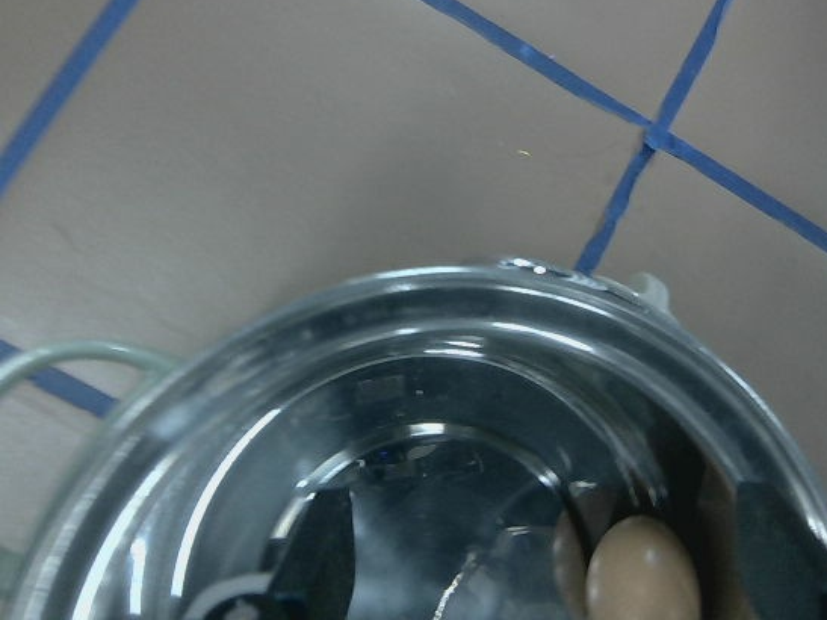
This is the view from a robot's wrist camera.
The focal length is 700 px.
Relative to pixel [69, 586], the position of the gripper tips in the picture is higher.
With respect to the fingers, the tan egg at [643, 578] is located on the right.
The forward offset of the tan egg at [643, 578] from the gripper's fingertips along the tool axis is 9.3 centimetres.
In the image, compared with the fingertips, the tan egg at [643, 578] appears lower.
